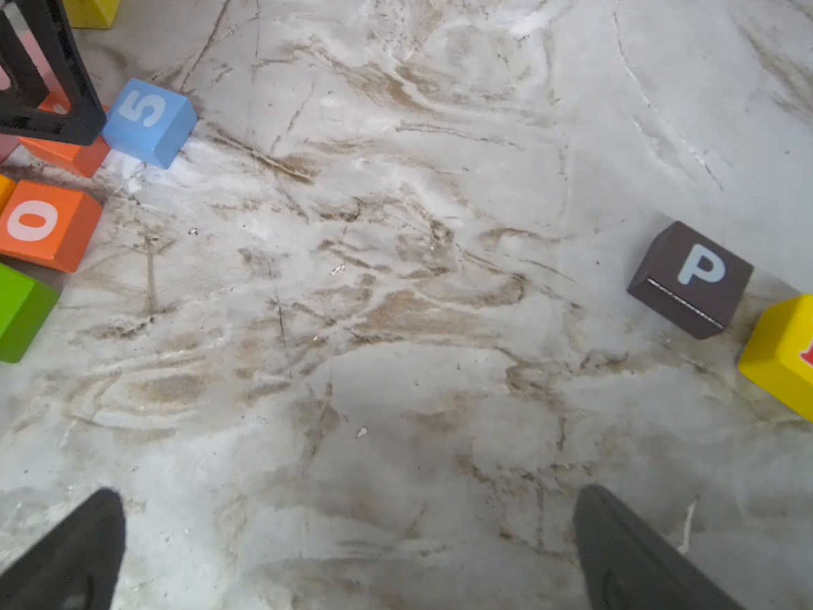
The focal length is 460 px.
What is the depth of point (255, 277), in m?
0.189
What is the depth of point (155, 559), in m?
0.153
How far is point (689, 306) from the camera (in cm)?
16.6
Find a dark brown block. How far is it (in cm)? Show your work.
Pixel: (692, 279)
Edge pixels: (669, 319), (714, 243)
Apparent span = √((714 - 669)² + (319 - 243)²) = 88 px
Real span ≈ 3.1 cm
Distance = focal length × real span / apparent span = 460 × 3.1 / 88 = 16.2 cm
